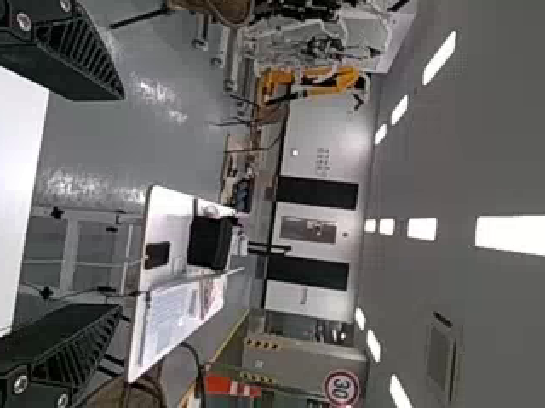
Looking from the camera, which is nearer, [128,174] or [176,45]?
[128,174]

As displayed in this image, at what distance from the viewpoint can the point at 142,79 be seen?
234.6cm

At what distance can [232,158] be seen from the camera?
4.969 m

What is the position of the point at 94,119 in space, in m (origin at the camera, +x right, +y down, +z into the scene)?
(-0.946, -0.448, 1.910)

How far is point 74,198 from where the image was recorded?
1828 millimetres

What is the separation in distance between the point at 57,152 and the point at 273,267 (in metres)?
8.721

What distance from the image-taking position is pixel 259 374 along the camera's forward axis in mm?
7660

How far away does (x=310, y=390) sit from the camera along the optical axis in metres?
7.540

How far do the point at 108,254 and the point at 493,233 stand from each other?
3023 millimetres

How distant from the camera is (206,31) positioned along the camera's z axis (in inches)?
125.15

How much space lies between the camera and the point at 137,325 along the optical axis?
42.15 inches

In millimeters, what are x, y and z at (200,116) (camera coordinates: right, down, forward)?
(-701, -847, 3525)

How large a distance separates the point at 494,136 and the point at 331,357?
223.43 inches

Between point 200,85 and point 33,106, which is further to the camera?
point 200,85

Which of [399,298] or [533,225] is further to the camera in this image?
[399,298]

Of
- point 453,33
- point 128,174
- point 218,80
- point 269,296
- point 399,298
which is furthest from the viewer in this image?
point 269,296

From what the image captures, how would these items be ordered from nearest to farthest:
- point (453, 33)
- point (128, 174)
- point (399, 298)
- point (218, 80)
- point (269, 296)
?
point (128, 174) → point (218, 80) → point (453, 33) → point (399, 298) → point (269, 296)

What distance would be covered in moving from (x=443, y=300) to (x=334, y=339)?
19.401 feet

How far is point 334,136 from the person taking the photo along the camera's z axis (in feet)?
32.189

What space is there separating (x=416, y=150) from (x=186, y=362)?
4689mm

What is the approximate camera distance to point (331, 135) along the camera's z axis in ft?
32.221

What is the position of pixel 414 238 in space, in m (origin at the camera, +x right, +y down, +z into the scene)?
(2.100, 0.518, 5.543)

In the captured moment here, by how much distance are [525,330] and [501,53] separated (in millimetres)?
2486
